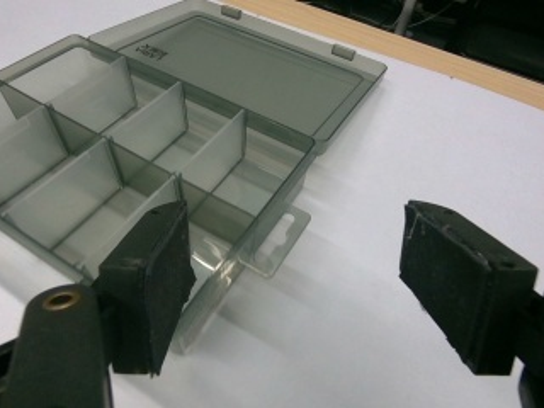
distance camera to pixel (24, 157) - 0.213 m
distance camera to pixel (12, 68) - 0.230 m
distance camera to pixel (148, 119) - 0.223 m
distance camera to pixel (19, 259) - 0.196 m
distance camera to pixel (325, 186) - 0.246 m
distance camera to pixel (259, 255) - 0.168 m
